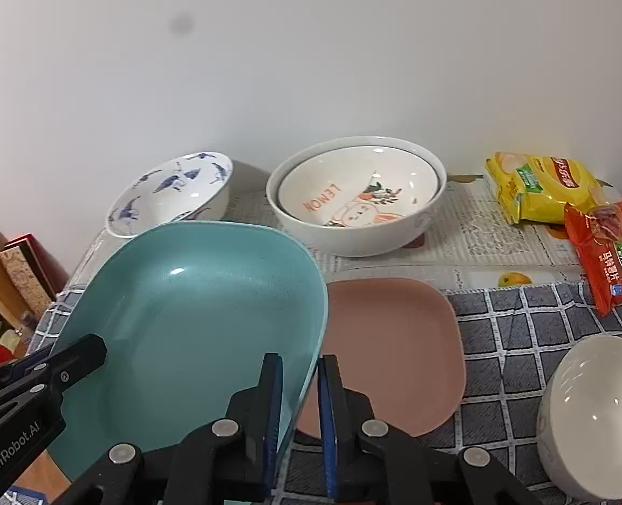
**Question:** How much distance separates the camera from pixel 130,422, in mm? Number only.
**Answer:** 134

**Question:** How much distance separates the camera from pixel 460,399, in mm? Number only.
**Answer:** 195

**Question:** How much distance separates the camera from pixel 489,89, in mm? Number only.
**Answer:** 359

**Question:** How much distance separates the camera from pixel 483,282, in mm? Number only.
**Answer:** 287

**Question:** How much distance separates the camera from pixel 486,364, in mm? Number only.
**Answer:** 234

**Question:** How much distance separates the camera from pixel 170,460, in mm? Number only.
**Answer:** 63

